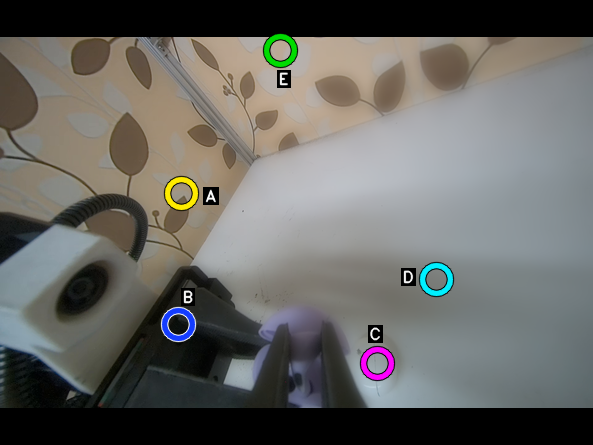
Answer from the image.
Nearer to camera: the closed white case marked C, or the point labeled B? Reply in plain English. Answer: It's the point labeled B.
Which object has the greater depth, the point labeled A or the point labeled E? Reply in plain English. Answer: It would be the point labeled A.
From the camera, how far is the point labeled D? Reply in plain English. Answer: I'd estimate 244 mm.
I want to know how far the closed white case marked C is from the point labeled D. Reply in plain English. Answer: About 112 mm apart.
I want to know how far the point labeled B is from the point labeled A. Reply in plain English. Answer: Around 616 mm, point to point.
